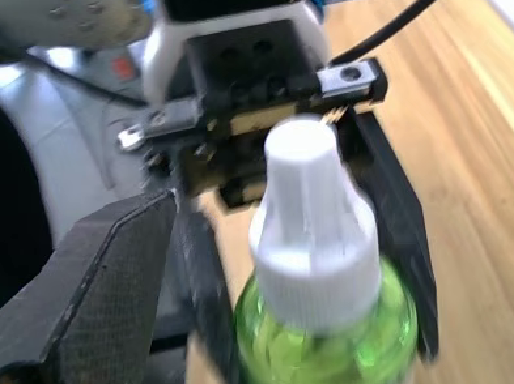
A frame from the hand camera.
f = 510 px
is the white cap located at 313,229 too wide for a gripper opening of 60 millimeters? No
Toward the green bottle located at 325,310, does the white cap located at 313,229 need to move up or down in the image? Down
